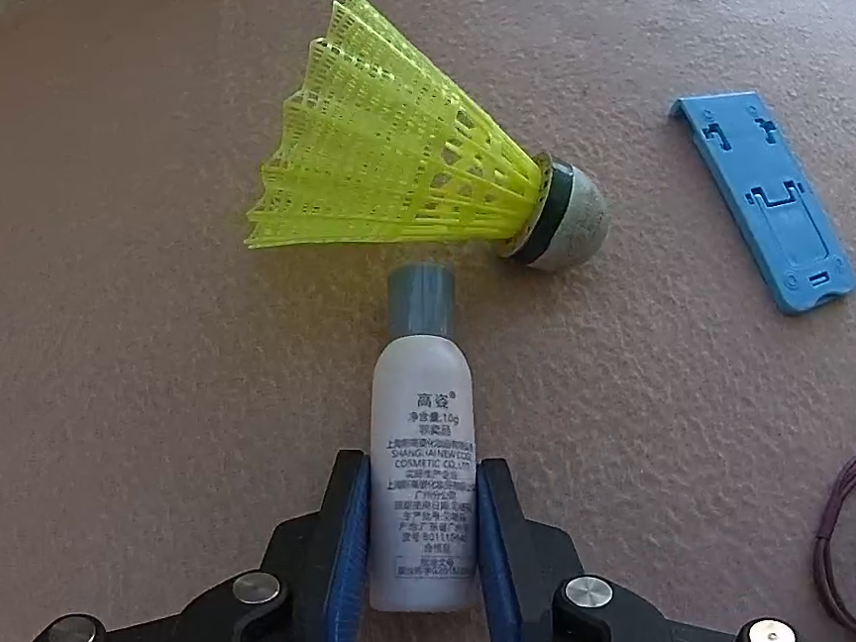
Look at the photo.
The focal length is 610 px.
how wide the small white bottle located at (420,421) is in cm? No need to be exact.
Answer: about 2 cm
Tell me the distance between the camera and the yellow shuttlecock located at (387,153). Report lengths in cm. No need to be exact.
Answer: about 11 cm
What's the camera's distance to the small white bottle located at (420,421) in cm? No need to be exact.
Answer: about 11 cm
